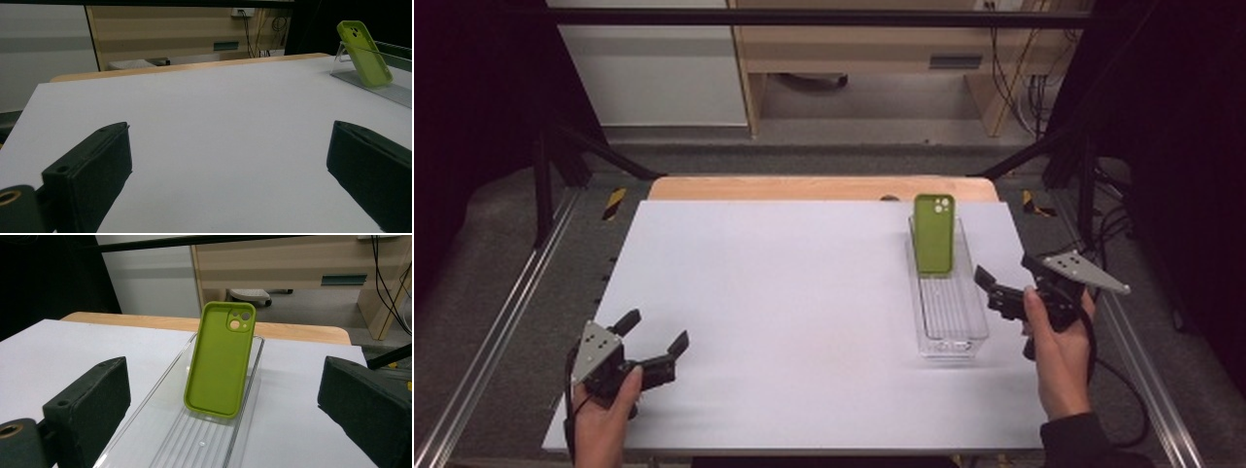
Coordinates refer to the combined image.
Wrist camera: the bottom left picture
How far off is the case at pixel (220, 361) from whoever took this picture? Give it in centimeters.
Roughly 28.4 cm.
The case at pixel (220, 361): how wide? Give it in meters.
Something like 0.076 m.
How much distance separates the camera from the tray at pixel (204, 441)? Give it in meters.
Depth: 0.246 m.
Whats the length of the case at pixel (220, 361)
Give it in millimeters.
154 mm.
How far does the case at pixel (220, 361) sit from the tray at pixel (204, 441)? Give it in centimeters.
My estimate is 10.1 cm.
